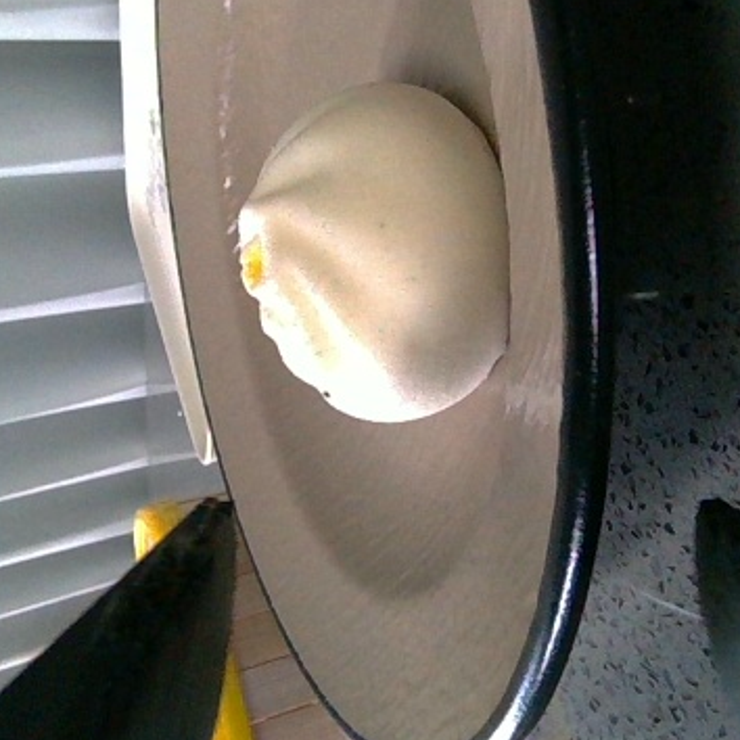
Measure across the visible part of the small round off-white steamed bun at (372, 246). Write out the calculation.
Physical size ≈ 5.5 cm
Opposite edges: (368, 86), (378, 421)
Size in pixels = √((378 - 368)² + (421 - 86)²) = 335 px
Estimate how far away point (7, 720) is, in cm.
6.3
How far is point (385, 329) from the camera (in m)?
0.127
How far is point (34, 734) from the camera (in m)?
0.062
